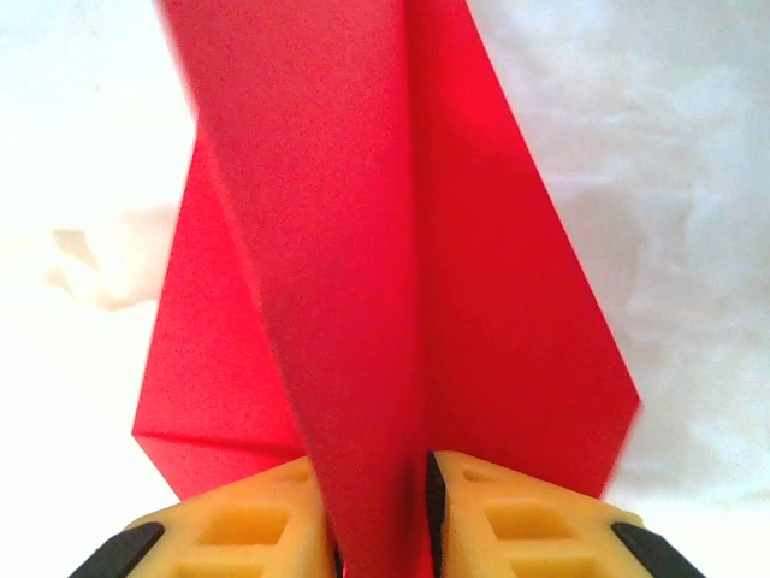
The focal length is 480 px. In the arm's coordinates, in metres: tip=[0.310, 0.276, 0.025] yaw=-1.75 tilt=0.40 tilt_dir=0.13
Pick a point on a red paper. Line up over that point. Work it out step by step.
Red paper: pixel (434, 355)
Where the gripper would land: (388, 473)
Offset right in the picture ≈ 0.008 m
Offset up in the picture ≈ 0.021 m
Picture right, in the arm's axes = (cos(yaw), sin(yaw)) = (cos(-1.75), sin(-1.75)) = (-0.178, -0.984)
Picture up, in the arm's axes = (-sin(yaw), cos(yaw)) = (0.984, -0.178)
Move = offset right × picture right + offset up × picture up = 0.008 × (-0.178, -0.984) + 0.021 × (0.984, -0.178) = (0.019, -0.012) m
Target = tip + move = (0.310, 0.276) + (0.019, -0.012) = (0.329, 0.264) m
Distance to move = √(0.019² + (-0.012)²) = 0.022 m
Lined up before moving (within 0.02 m)? 0.022 ≥ 0.02, so no
